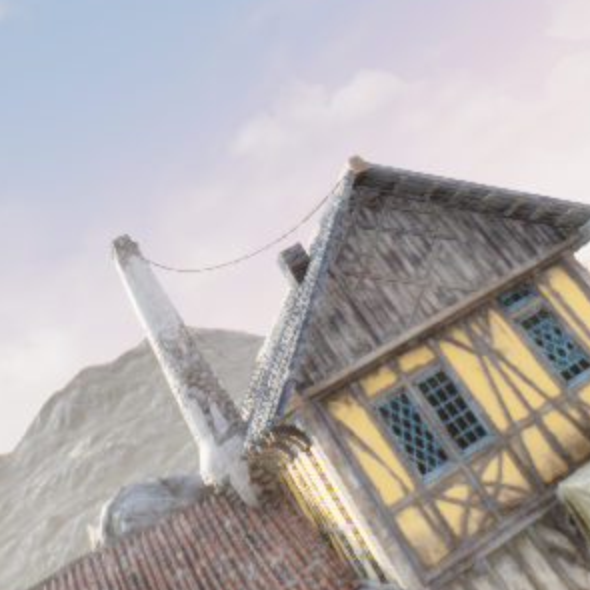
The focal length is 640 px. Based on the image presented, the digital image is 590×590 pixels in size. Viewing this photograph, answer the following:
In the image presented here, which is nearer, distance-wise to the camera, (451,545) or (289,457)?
(451,545)

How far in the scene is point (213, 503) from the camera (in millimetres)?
14802

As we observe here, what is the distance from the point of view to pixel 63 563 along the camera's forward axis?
2676 inches

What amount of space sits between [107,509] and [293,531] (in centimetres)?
1017

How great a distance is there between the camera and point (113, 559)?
549 inches

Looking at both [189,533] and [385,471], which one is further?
[189,533]

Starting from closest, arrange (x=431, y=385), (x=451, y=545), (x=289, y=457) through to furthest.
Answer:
(x=451, y=545) → (x=431, y=385) → (x=289, y=457)

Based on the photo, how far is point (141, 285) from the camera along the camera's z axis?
1604 cm

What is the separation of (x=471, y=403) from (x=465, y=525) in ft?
5.97

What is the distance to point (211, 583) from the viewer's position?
1340cm

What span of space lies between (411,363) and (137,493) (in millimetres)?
14586

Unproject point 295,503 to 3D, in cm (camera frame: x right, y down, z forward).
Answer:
(-19, 421, 1444)

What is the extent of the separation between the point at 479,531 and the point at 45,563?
231ft

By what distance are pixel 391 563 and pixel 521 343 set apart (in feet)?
13.9

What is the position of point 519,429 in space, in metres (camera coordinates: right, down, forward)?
(3.37, 1.97, 11.37)

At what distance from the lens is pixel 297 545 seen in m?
13.6

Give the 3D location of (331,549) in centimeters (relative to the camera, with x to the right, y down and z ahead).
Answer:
(49, 468, 1338)

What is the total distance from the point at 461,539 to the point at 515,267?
14.9 ft

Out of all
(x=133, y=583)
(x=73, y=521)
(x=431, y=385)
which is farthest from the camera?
(x=73, y=521)

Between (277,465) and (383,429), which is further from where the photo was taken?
(277,465)

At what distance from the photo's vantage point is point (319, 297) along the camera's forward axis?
10.5m

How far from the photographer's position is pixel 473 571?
34.6 ft

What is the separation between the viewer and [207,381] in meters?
15.5
